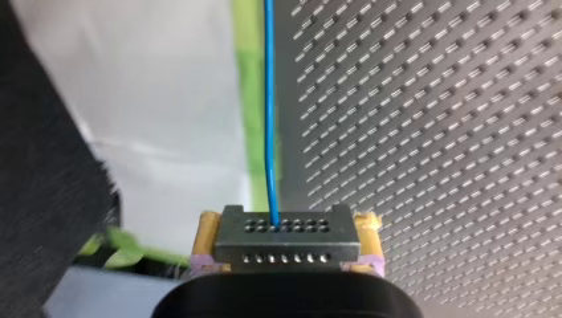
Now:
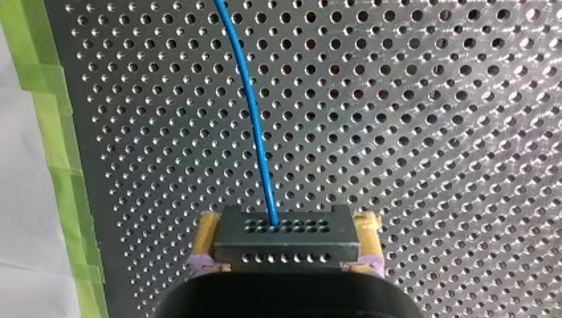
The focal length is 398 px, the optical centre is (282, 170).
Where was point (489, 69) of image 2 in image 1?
out of view
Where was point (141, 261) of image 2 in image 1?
[322, 158]
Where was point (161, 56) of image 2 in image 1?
out of view
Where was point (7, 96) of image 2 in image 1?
out of view
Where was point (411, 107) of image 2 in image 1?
out of view
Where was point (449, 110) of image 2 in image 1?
out of view
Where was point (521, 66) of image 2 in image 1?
out of view
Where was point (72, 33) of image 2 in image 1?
out of view
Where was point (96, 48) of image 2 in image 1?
out of view
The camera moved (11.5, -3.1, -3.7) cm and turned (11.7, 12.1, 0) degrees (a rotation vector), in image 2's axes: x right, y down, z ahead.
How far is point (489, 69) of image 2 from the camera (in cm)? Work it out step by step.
Same point in image 1: out of view, so can't triangulate
Depth ≈ 30.7 cm
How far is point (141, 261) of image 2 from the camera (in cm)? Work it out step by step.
Same point in image 1: (322, 158)
Lens distortion: small
With the camera's turn undone = (322, 158) rotated by (-11.7, -12.1, 0) degrees = (237, 240)
Disparity in x = 237 − 141 = 96 px
Pixels from centre = 237 − 282 = -45 px
Depth = (focal length × move right − pixels from centre × move ahead) ÷ disparity = (398 × 11.5 − (-45) × (-3.7)) ÷ 96 = (4577 − 166.5) ÷ 96 = 4410.5 ÷ 96 = 45.9 cm
